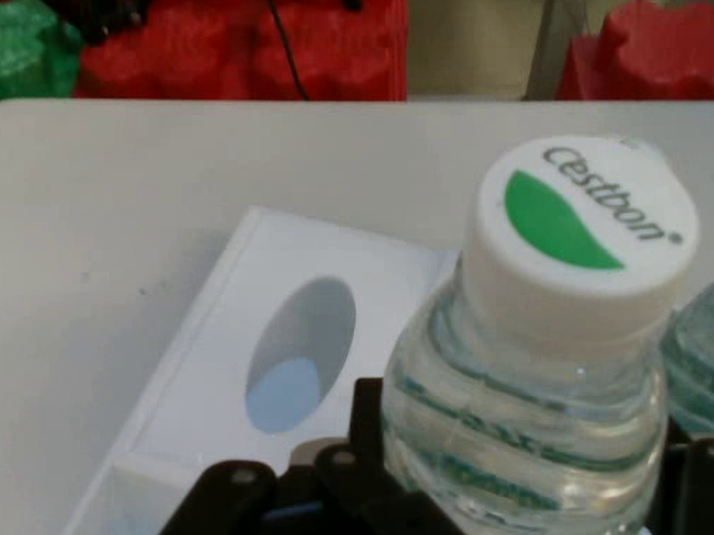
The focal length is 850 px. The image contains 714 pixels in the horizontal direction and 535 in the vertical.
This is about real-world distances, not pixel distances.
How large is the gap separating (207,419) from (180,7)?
0.550 meters

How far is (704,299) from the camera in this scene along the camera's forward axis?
0.301 meters

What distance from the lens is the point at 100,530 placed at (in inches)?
12.97

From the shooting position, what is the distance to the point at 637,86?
72.8cm

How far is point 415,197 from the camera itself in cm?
54.6

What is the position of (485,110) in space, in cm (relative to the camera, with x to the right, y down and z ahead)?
(9.0, -11.1, 60.2)

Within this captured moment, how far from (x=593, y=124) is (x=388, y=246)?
25.2 cm

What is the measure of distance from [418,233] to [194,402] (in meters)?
0.216

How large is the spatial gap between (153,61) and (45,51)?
0.341 feet

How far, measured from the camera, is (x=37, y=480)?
0.417 meters

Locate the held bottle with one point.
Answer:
(530, 399)

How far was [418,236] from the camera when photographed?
1.717 feet

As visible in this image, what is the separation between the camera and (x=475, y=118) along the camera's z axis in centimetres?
59.8

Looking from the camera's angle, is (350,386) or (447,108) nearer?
(350,386)

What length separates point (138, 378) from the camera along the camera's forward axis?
0.456m

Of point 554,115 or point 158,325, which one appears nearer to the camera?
point 158,325

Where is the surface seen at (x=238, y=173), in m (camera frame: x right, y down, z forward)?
(-0.079, -0.062, 0.561)

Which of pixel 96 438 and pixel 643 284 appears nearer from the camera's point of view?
pixel 643 284
